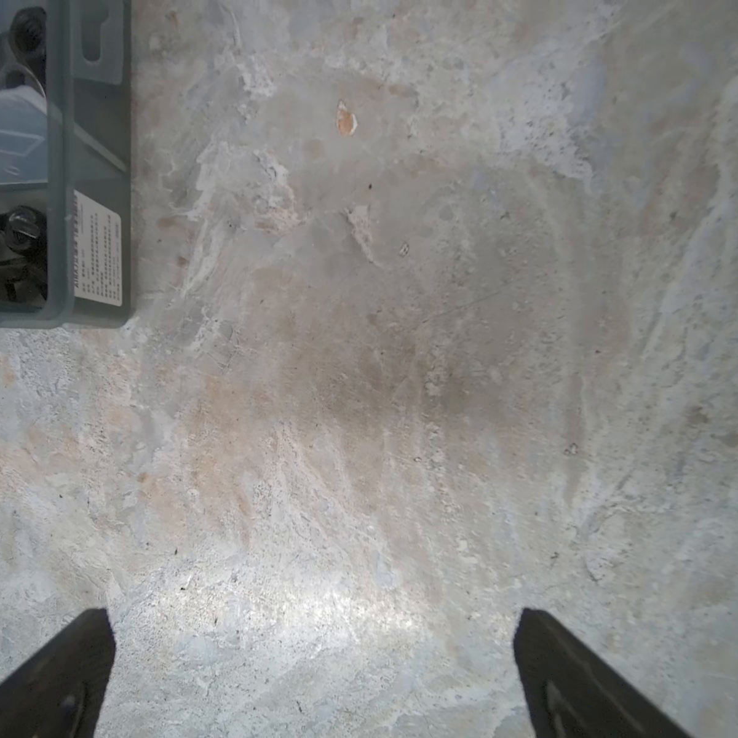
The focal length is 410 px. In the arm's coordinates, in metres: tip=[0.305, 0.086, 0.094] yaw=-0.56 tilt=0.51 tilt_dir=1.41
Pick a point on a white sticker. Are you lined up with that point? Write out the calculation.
White sticker: at (95, 221)
Going straight down, the gripper lands at: (349, 524)
Offset right in the picture ~ -0.091 m
Offset up in the picture ~ 0.114 m
Picture right, in the arm's axes = (cos(yaw), sin(yaw)) = (cos(-0.56), sin(-0.56)) = (0.847, -0.531)
Picture up, in the arm's axes = (-sin(yaw), cos(yaw)) = (0.531, 0.847)
Move = offset right * picture right + offset up * picture up = -0.091 * (0.847, -0.531) + 0.114 * (0.531, 0.847) = (-0.017, 0.145) m
Goal = tip + move = (0.305, 0.086) + (-0.017, 0.145) = (0.288, 0.231) m
Length of the move = sqrt((-0.017)**2 + 0.145**2) = 0.146 m
Lined up (within 0.02 m)? 0.146 >= 0.02, so no
